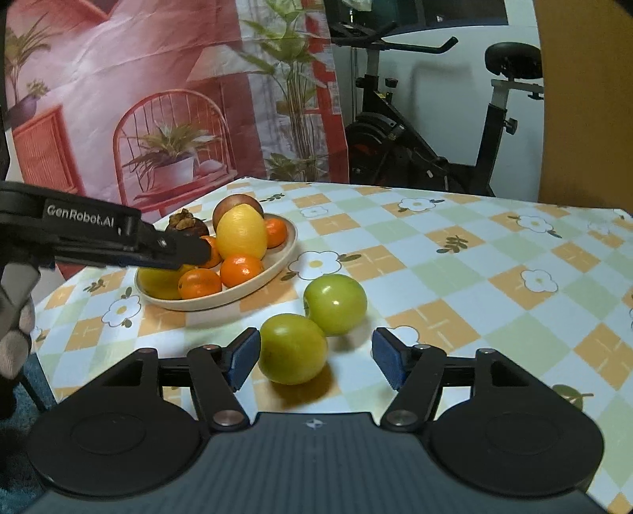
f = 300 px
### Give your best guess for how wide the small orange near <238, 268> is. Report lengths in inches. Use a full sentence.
Measured across, the small orange near <238, 268> comes to 1.5 in.

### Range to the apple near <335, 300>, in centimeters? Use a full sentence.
The apple near <335, 300> has a depth from the camera of 20.2 cm.

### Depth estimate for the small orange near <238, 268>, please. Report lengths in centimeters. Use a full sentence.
Relative to the camera, the small orange near <238, 268> sits at a depth of 26.5 cm.

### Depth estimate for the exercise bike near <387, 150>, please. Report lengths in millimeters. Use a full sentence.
The range from the camera to the exercise bike near <387, 150> is 1144 mm.

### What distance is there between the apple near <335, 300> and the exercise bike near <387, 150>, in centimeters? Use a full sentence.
The exercise bike near <387, 150> lies at a distance from the apple near <335, 300> of about 109.9 cm.

